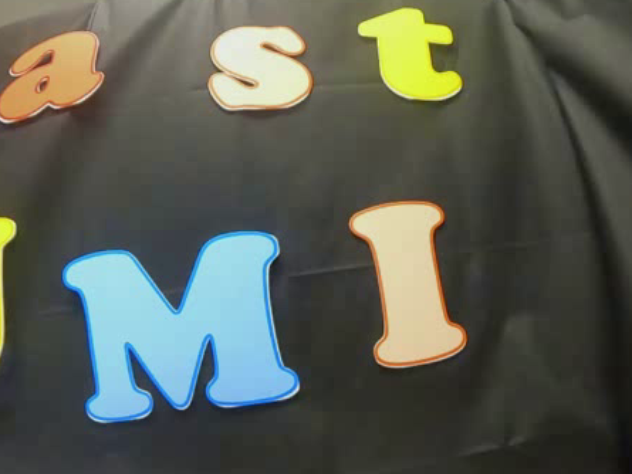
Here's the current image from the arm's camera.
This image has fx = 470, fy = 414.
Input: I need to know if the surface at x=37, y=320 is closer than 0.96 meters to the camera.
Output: Yes
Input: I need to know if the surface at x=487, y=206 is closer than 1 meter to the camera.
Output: Yes
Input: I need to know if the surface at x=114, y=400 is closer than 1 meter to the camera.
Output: Yes
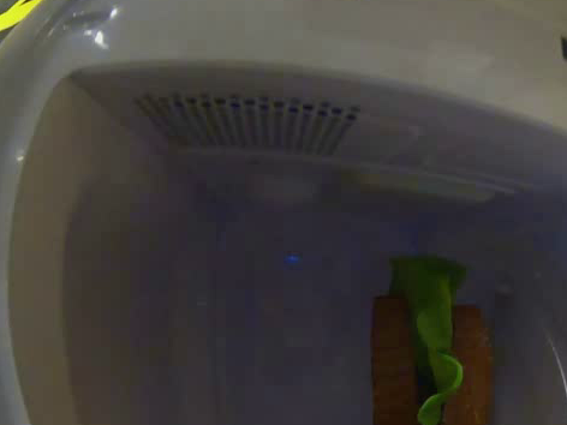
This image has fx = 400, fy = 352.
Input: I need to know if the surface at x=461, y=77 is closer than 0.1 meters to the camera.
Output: Yes
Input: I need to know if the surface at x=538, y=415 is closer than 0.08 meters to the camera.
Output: No
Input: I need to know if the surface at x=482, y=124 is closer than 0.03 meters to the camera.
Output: No
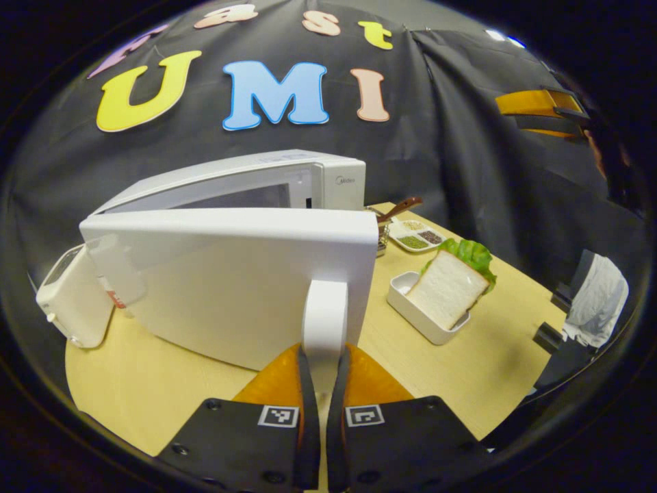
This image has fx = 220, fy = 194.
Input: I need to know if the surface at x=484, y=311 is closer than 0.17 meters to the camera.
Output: No
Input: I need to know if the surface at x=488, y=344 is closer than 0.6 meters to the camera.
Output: Yes
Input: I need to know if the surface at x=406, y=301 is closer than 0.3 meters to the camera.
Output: No
